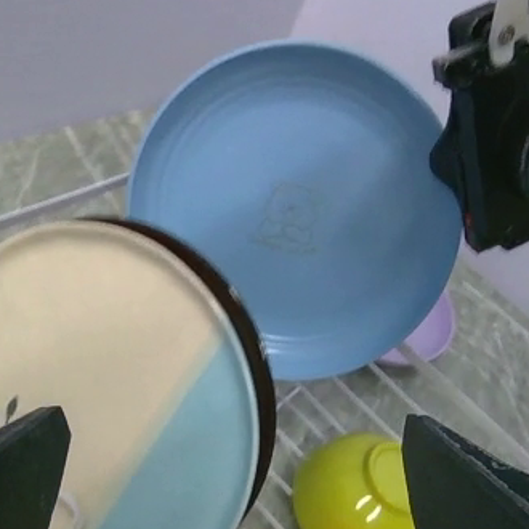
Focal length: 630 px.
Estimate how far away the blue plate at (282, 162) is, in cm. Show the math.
Real span: about 19.3 cm
Edges: (200, 72), (422, 319)
Span in pixels = sqrt((422 - 200)^2 + (319 - 72)^2) = 332 px
Distance = focal length * real span / span in pixels = 630 * 19.3 / 332 = 36.6 cm
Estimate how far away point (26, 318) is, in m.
0.340
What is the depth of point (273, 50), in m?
0.349
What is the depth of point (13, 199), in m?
0.557
